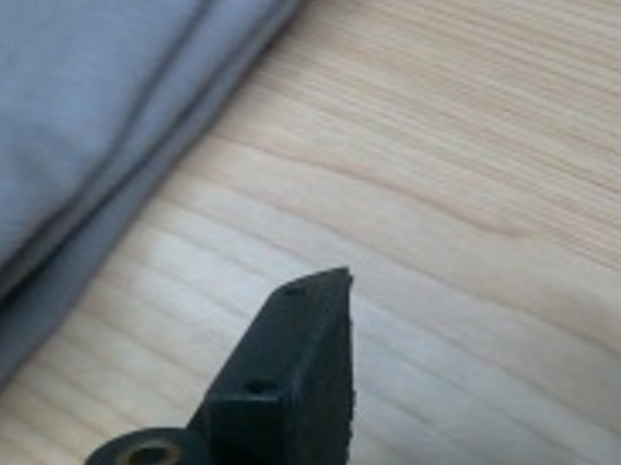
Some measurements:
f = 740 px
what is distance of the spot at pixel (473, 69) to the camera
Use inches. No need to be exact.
Around 7in

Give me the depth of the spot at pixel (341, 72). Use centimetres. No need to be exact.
Around 17cm

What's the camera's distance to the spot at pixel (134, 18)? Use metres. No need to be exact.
Around 0.17m

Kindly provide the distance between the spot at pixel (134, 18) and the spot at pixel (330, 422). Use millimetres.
Around 111mm

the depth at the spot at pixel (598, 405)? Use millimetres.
Around 119mm

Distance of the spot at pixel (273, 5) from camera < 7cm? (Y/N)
N

